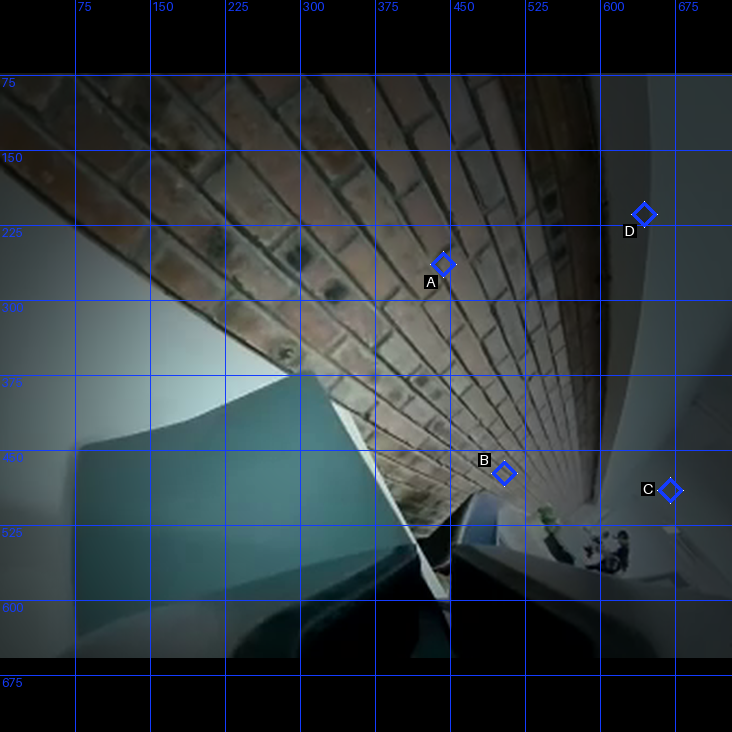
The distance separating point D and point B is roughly 112.4cm.
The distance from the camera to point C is 266.6cm.
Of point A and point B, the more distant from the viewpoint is point B.
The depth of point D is 43.2cm.
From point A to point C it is 434.6cm.
